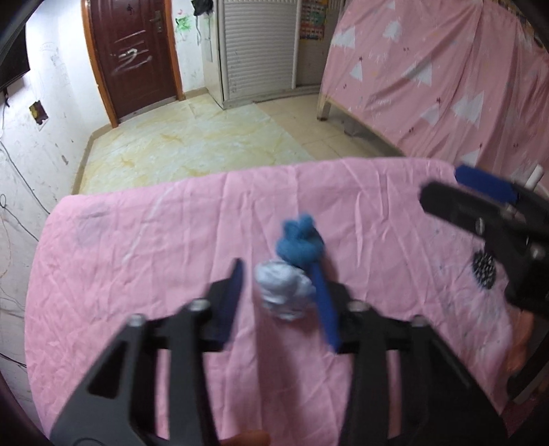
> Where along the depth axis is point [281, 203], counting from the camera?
Roughly 0.172 m.
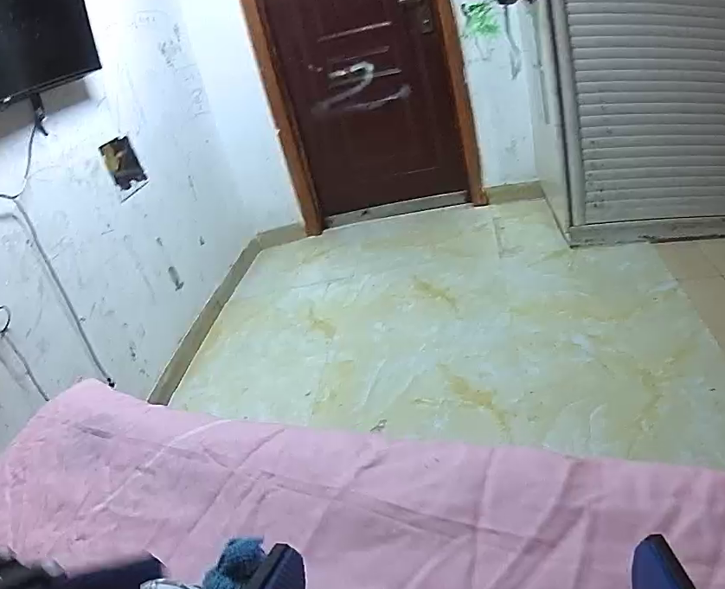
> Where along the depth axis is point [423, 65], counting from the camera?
Roughly 2.276 m.
